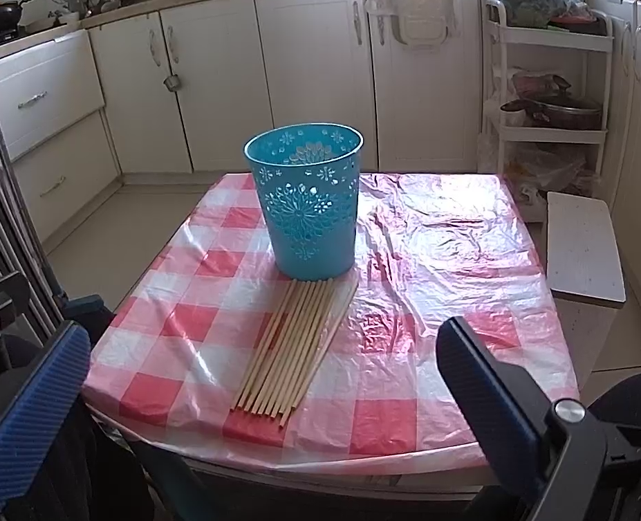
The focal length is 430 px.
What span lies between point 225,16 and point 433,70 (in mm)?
721

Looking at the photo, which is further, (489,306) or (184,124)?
(184,124)

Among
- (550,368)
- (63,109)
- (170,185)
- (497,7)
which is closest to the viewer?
(550,368)

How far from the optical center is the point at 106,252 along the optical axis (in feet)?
4.43

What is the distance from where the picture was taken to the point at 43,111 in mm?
1166

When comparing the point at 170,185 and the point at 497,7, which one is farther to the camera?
the point at 170,185

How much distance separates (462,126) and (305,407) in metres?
1.23

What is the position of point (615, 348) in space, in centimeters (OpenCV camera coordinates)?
(77.8, 25.3, 90.3)

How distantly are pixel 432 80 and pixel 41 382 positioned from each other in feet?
4.57

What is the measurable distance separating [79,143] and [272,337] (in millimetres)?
1411

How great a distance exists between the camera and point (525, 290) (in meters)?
0.45

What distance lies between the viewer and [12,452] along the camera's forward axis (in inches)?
2.50

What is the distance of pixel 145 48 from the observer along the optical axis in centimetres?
133.4

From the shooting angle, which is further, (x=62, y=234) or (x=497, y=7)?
(x=62, y=234)

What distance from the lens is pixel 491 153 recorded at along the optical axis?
1.21 metres

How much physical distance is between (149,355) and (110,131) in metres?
1.50

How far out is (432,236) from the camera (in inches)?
22.29

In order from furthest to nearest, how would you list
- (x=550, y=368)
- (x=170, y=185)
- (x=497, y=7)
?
1. (x=170, y=185)
2. (x=497, y=7)
3. (x=550, y=368)

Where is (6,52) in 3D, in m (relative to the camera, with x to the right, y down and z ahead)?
(-0.982, -0.637, 0.949)

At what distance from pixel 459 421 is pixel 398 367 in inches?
3.29

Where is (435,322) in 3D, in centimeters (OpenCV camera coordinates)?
(12.2, 6.7, 43.9)

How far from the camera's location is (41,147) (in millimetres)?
1209

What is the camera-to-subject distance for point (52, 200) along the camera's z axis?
1316mm
